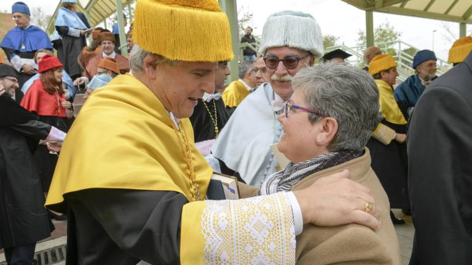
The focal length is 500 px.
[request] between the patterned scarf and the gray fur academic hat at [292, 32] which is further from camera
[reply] The gray fur academic hat.
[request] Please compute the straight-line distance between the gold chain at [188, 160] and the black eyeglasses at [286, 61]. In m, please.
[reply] 0.51 m.
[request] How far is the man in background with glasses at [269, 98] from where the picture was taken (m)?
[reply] 1.64 m.
